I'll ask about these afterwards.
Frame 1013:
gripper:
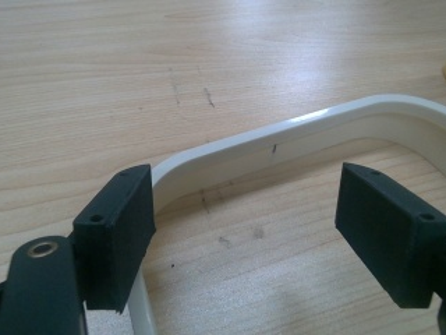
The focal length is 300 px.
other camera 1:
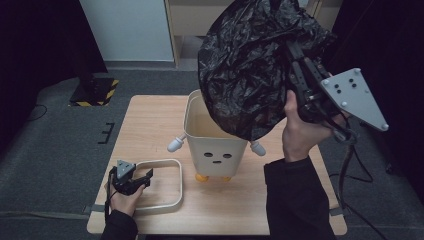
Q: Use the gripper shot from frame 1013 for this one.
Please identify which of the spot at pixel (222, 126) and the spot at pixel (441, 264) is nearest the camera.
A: I'd say the spot at pixel (441, 264).
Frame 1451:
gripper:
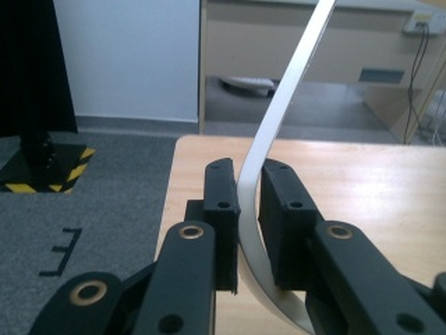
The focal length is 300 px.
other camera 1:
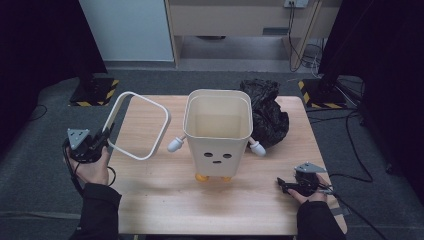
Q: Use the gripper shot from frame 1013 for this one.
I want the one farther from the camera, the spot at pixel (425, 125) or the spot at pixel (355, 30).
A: It's the spot at pixel (355, 30).
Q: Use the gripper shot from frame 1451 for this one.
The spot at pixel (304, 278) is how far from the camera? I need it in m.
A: Its depth is about 0.083 m.
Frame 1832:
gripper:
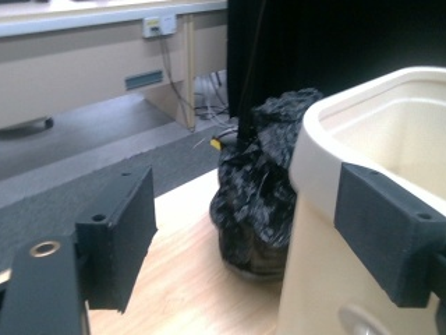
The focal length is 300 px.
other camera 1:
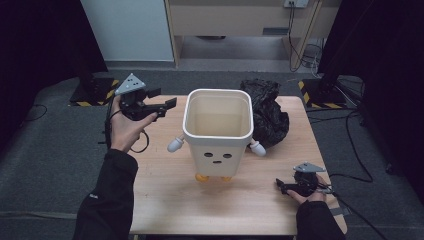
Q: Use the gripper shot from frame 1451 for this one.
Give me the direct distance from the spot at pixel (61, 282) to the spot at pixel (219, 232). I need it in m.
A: Close to 1.025 m.
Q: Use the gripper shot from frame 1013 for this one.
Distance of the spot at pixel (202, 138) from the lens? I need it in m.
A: It's roughly 0.180 m from the lens.
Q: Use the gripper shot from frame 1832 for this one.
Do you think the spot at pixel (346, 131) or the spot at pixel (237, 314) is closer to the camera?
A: The spot at pixel (346, 131), by the look of it.
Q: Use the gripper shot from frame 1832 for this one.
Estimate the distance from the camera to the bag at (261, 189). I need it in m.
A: Roughly 0.338 m from the viewpoint.
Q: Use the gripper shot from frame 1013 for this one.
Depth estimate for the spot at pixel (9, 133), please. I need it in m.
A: 0.173 m from the camera.
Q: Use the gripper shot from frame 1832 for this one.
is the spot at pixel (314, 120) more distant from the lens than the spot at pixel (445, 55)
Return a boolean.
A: False
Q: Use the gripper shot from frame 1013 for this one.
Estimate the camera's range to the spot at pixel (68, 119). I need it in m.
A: 0.183 m.
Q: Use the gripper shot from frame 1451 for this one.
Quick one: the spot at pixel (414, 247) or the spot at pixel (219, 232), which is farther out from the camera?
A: The more distant is the spot at pixel (414, 247).
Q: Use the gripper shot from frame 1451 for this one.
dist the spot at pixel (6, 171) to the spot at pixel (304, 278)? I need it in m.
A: It comes to 1.513 m.
